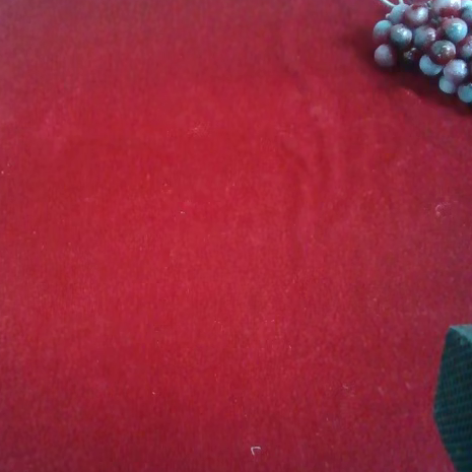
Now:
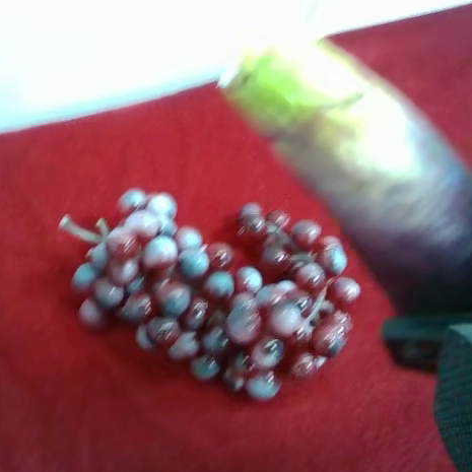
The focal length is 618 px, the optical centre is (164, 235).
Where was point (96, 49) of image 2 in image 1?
out of view
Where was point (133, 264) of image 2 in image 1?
[425, 10]
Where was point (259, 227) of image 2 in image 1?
out of view
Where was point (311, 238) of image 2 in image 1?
out of view
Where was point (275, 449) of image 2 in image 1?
out of view
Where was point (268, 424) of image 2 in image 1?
out of view
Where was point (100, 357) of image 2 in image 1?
[385, 86]
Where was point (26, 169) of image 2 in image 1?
out of view
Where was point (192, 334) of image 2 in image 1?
[464, 63]
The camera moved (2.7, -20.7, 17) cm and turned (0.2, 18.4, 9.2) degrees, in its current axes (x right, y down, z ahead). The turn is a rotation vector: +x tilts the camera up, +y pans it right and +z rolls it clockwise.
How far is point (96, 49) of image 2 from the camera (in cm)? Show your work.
In image 1: out of view, so can't triangulate
Depth by eye ≈ 48.8 cm
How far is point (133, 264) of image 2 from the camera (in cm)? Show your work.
In image 1: (425, 10)
Lens distortion: small
Without the rotation = (425, 10) rotated by (-0.2, -18.4, -9.2) degrees = (178, 7)
Parallax in y = 7 - 264 = -257 px
Pixels from centre = 7 - 235 = -228 px
Depth = (focal length * move down - pixels from centre * move ahead) / parallax = (618 * (-20.7) - (-228) * 17) / (-257) = (-12792.6 - (-3876)) / (-257) = -8916.6 / (-257) = 34.7 cm
